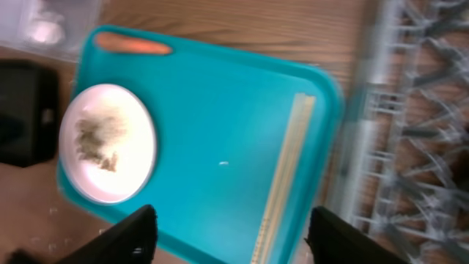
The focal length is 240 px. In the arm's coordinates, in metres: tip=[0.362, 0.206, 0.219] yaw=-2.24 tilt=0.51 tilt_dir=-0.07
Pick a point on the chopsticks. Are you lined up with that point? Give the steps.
Chopsticks: at (286, 176)
Spot straight below the gripper: (284, 155)
Offset right in the picture ≈ 0.003 m
Offset up in the picture ≈ -0.025 m
Picture right, in the arm's axes = (cos(yaw), sin(yaw)) = (cos(-2.24), sin(-2.24)) = (-0.620, -0.784)
Picture up, in the arm's axes = (-sin(yaw), cos(yaw)) = (0.784, -0.620)
Move = offset right * picture right + offset up * picture up = 0.003 * (-0.620, -0.784) + (-0.025) * (0.784, -0.620) = (-0.021, 0.013) m
Target = tip + move = (0.362, 0.206) + (-0.021, 0.013) = (0.341, 0.219) m
Length of the move = sqrt((-0.021)^2 + 0.013^2) = 0.025 m
Lined up (within 0.02 m)? 0.025 >= 0.02, so no
